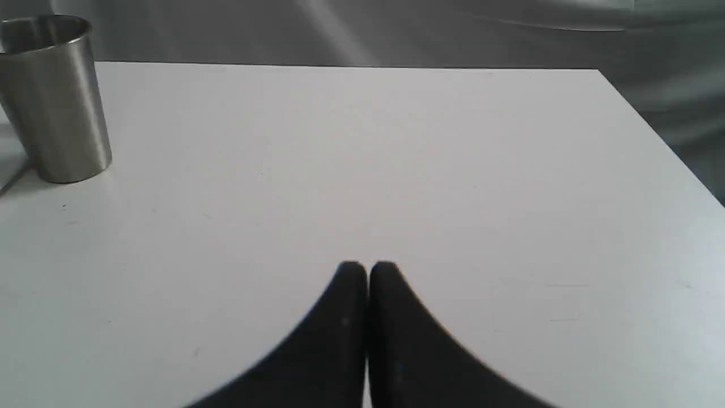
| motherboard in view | NO. |
| cup position in the image | (x=57, y=102) |
| lens-to-spot at (x=109, y=76) distance | 0.62 m. |
